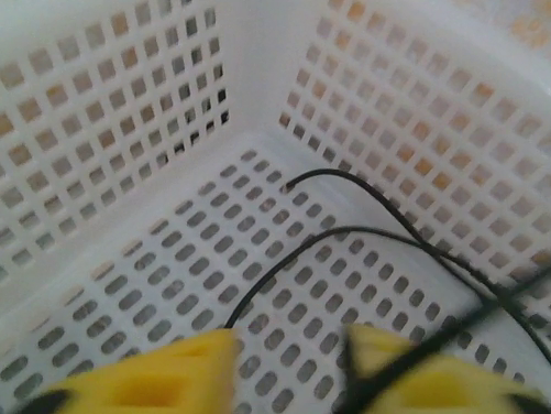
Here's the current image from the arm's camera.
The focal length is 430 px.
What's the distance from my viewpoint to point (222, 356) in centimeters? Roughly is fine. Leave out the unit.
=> 8
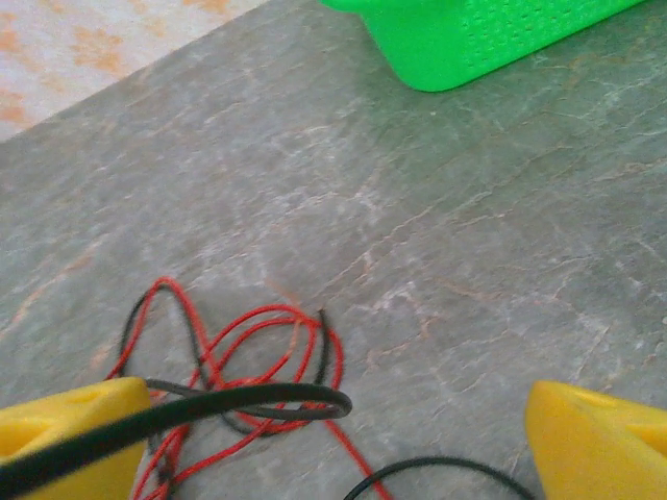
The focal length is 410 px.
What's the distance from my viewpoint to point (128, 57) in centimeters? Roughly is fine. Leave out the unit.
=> 45
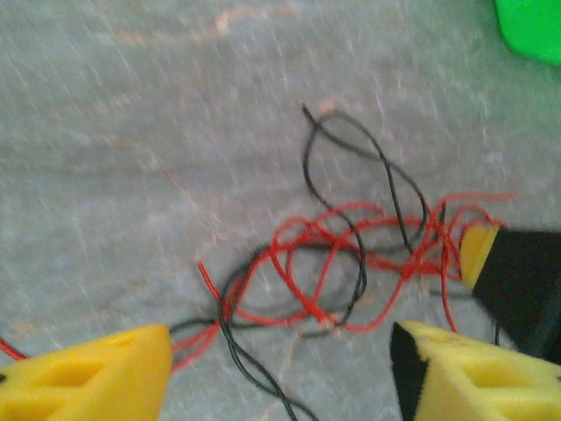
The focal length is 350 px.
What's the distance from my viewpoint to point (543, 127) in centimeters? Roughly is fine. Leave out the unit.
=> 42
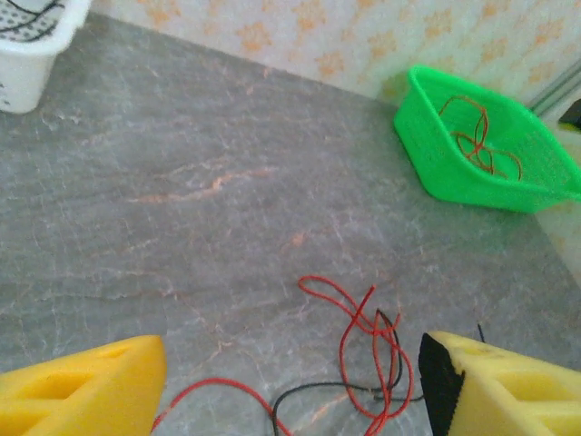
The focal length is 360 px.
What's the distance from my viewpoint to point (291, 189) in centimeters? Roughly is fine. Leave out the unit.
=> 46
